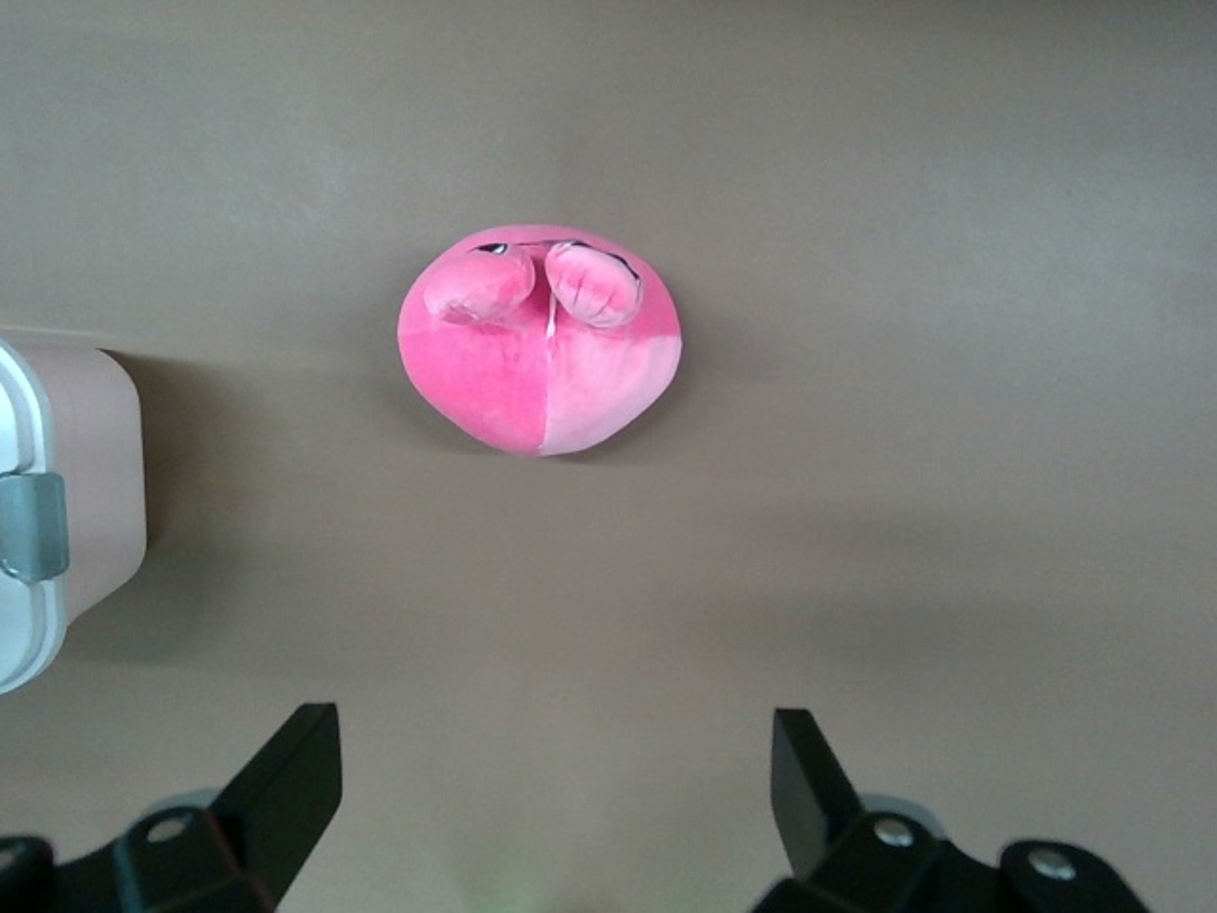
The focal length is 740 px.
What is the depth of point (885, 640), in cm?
61.8
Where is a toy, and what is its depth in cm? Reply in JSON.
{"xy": [542, 341], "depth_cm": 42.3}
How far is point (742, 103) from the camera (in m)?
0.533
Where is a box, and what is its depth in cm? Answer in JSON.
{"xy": [67, 503], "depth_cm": 46.2}
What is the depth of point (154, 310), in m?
0.557
